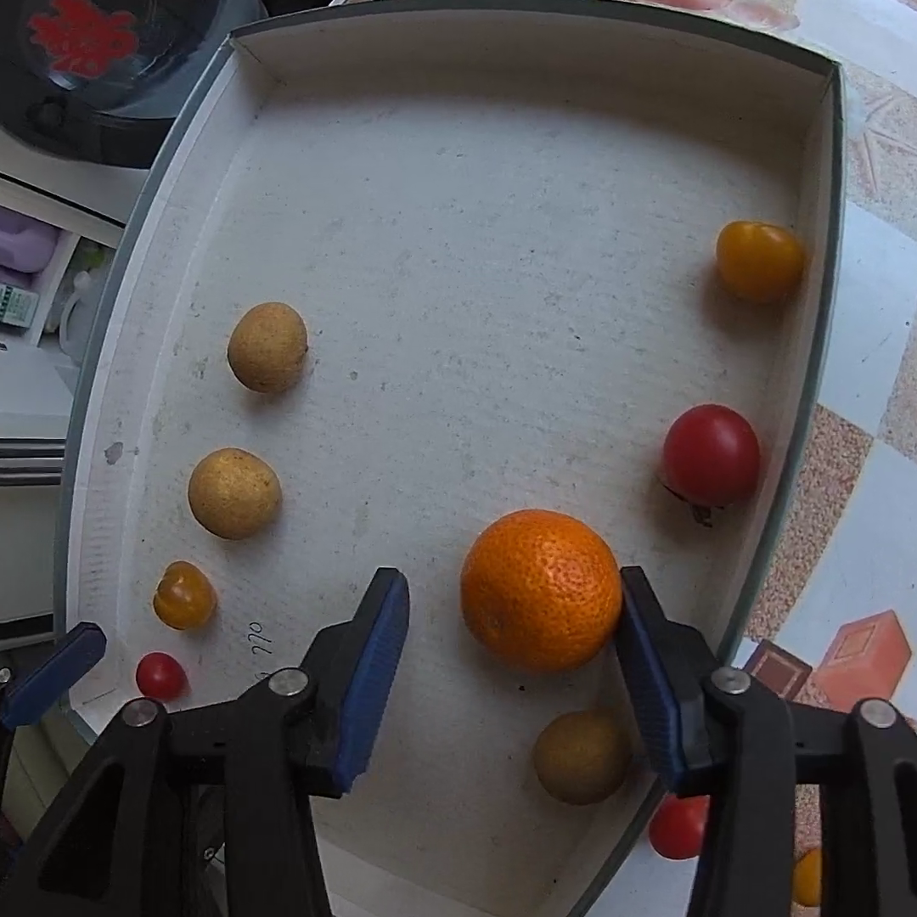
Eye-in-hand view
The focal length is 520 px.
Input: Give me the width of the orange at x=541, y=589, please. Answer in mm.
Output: around 34 mm
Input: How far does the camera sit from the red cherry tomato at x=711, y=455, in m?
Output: around 0.105 m
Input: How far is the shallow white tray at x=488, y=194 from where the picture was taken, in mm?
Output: around 137 mm
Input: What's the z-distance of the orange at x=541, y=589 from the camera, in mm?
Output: around 99 mm
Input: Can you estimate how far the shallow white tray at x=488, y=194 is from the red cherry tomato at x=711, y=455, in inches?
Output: around 3.7 in
